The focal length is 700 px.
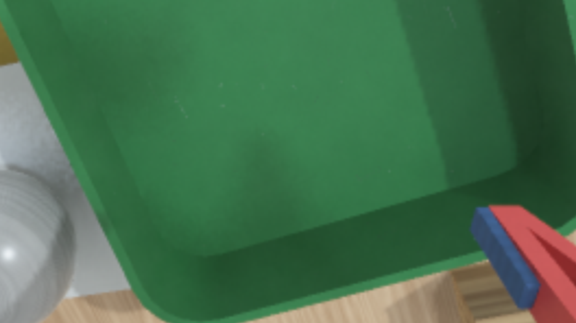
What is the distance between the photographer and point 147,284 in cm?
24.5

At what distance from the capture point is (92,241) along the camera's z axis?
28.2 centimetres

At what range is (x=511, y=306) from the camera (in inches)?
10.75

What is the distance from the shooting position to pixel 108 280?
29.0 cm

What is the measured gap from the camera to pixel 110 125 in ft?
0.842

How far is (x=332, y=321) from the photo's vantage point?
12.09 inches

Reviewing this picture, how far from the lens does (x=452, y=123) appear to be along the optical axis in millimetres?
266
